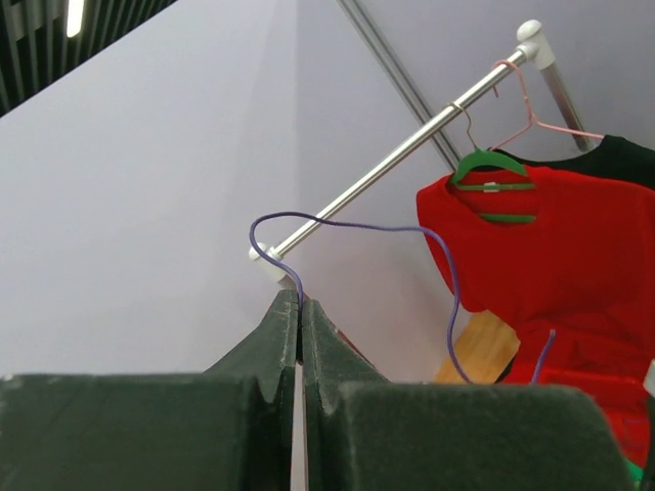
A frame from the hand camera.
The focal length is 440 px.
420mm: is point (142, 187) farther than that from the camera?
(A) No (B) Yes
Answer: (B)
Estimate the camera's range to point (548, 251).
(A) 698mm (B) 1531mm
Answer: (A)
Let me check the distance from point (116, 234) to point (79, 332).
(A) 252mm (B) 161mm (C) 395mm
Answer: (B)
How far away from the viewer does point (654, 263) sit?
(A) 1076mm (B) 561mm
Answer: (B)
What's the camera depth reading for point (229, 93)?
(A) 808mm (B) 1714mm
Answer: (A)
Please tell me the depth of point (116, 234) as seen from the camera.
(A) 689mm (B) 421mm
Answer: (A)
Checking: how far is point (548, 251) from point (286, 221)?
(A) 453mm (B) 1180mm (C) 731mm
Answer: (A)
